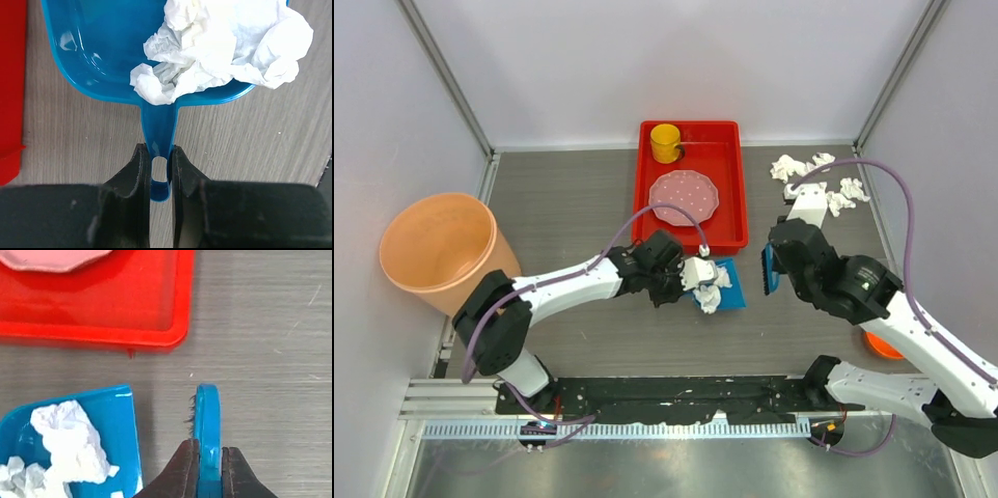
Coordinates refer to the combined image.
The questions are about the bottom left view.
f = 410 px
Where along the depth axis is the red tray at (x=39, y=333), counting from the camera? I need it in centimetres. 37 centimetres
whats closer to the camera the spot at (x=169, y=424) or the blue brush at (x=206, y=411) the blue brush at (x=206, y=411)
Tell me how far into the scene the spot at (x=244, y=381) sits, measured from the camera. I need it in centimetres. 42 centimetres
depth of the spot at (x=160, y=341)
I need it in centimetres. 36 centimetres
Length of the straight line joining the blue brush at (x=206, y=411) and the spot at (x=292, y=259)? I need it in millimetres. 374 millimetres
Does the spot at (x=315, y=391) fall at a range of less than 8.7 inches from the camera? no
